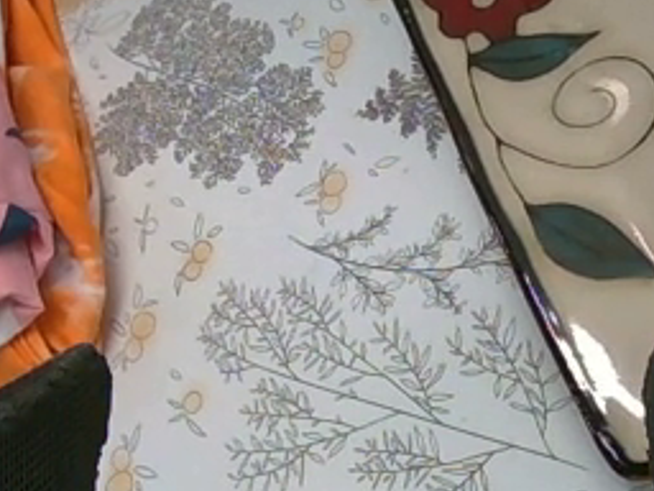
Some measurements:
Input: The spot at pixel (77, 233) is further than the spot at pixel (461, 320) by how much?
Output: 75 millimeters
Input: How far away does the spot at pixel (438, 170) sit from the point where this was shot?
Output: 341 millimeters
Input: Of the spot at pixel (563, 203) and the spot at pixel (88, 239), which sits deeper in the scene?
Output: the spot at pixel (88, 239)
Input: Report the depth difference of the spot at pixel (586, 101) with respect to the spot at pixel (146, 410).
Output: -70 millimeters
